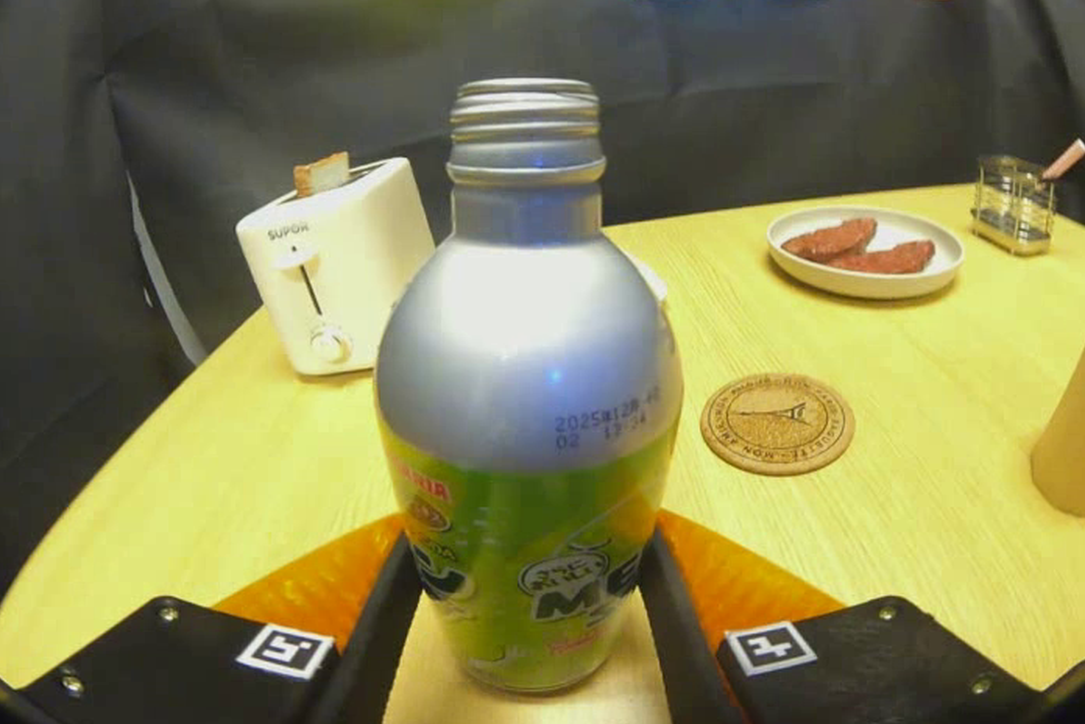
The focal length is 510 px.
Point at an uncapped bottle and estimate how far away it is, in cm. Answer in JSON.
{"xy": [527, 389], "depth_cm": 8.0}
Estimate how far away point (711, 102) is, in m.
0.585
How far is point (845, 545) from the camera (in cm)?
17.0
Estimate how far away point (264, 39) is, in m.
0.528
